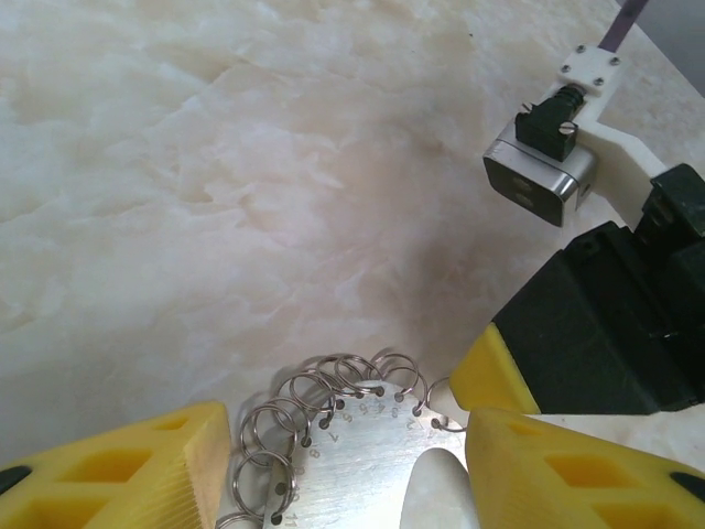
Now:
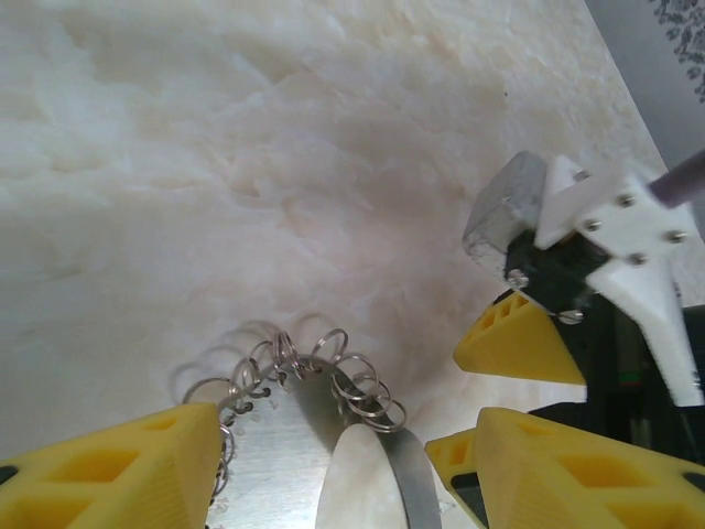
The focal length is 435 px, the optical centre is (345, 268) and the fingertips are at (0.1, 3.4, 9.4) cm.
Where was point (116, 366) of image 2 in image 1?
[86, 407]
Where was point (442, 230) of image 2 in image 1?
[426, 192]
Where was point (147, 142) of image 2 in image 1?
[82, 173]
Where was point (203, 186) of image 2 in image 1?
[149, 204]
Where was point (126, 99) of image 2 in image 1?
[52, 136]
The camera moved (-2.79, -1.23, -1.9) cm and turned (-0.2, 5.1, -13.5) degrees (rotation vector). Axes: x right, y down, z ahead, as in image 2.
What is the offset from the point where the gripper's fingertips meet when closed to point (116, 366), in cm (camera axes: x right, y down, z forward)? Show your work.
In image 1: (86, 407)
Lens distortion: small
With the camera's turn undone = (86, 407) rotated by (0.2, -5.1, 13.5) degrees = (4, 341)
Shift in x = 4 - 116 = -112 px
Pixels from centre = 4 - 345 = -341 px
Depth = (focal length * move right - pixels from centre * move ahead) / shift = (435 * (-2.79) - (-341) * (-1.9)) / (-112) = (-1213.65 - 647.9) / (-112) = -1861.55 / (-112) = 16.6 cm
Right of the camera = (x - centre x) * depth / focal length = (116 - 345) * 16.6 / 435 = -8.7 cm
Down from the camera = (y - centre y) * depth / focal length = (366 - 268) * 16.6 / 435 = 3.7 cm
From the fingertips = (right, down, depth) - fingertips = (-8.7, 3.7, 16.6) - (0.1, 3.4, 9.4) = (-8.8, 0.3, 7.2) cm
Between the fingers? no
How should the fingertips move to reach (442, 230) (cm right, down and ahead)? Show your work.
In image 1: (426, 192)
Lens distortion: small
With the camera's turn undone = (426, 192) rotated by (0.2, -5.1, 13.5) degrees = (402, 208)
Shift in x = 402 - 442 = -40 px
Pixels from centre = 402 - 345 = 57 px
Depth = (focal length * move right - pixels from centre * move ahead) / shift = (435 * (-2.79) - 57 * (-1.9)) / (-40) = (-1213.65 - (-108.3)) / (-40) = -1105.35 / (-40) = 27.6 cm
Right of the camera = (x - centre x) * depth / focal length = (442 - 345) * 27.6 / 435 = 6.2 cm
Down from the camera = (y - centre y) * depth / focal length = (230 - 268) * 27.6 / 435 = -2.4 cm
From the fingertips = (right, down, depth) - fingertips = (6.2, -2.4, 27.6) - (0.1, 3.4, 9.4) = (6.1, -5.8, 18.2) cm
Between the fingers? no
